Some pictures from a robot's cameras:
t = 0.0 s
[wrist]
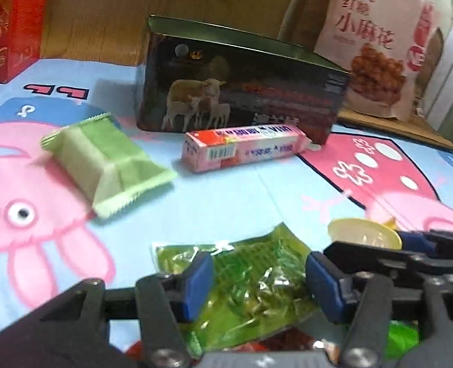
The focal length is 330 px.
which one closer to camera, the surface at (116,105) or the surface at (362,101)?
the surface at (116,105)
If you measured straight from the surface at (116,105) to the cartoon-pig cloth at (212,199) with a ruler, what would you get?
151 millimetres
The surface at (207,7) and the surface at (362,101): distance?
271 millimetres
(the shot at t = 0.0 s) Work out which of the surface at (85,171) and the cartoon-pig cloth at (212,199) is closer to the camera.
the surface at (85,171)
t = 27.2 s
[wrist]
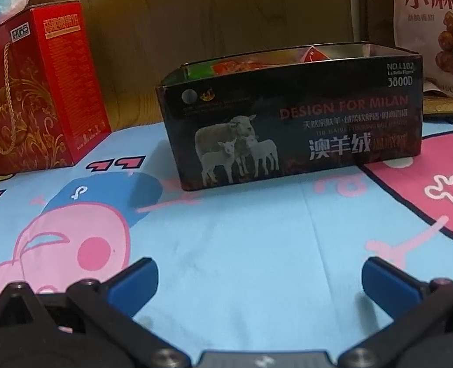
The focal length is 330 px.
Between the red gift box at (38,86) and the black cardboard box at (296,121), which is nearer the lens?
the black cardboard box
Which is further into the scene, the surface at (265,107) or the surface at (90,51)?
the surface at (90,51)
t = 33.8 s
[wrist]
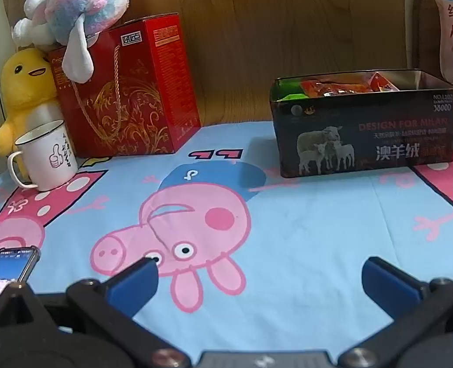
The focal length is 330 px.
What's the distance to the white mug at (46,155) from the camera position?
419 millimetres
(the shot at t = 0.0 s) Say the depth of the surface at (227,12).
429 millimetres
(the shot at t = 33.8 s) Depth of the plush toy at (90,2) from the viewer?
362 millimetres
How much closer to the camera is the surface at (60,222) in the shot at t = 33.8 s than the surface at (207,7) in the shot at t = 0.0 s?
67 millimetres
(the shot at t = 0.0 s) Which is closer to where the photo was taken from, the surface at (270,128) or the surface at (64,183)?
the surface at (64,183)
